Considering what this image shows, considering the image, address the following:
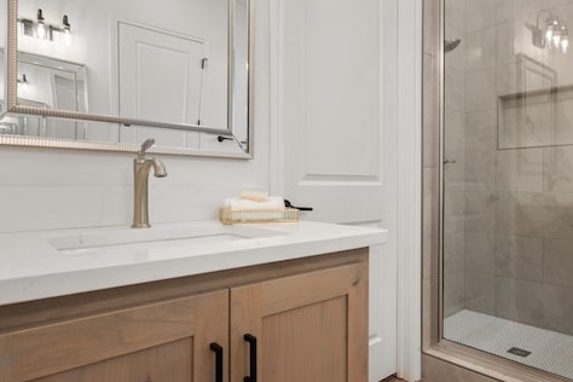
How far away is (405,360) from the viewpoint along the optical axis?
74.7 inches

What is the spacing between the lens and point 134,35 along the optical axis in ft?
3.99

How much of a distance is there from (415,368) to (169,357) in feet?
5.12

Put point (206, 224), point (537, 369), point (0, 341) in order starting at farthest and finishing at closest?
point (537, 369)
point (206, 224)
point (0, 341)

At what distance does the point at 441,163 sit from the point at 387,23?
28.7 inches

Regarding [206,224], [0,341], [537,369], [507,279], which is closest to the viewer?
[0,341]

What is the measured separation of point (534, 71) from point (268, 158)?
126cm

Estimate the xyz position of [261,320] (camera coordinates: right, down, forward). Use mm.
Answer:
(-47, 255, 792)

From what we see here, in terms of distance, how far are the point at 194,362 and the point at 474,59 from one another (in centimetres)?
185

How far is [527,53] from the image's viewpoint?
5.63 ft

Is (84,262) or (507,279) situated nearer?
(84,262)

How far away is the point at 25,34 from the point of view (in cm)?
107

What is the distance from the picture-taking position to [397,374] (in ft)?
6.36

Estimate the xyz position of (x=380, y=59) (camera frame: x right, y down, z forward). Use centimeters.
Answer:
(44, -62, 185)

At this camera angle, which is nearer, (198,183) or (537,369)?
(198,183)

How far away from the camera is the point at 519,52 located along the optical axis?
1744mm

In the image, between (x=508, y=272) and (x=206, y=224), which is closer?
(x=206, y=224)

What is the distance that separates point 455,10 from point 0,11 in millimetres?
1814

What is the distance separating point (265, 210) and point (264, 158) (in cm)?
30

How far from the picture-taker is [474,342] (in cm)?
183

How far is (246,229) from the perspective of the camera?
117 centimetres

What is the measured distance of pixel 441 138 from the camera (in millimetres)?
1917

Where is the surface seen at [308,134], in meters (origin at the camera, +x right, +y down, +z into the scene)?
(0.09, -0.23, 1.60)
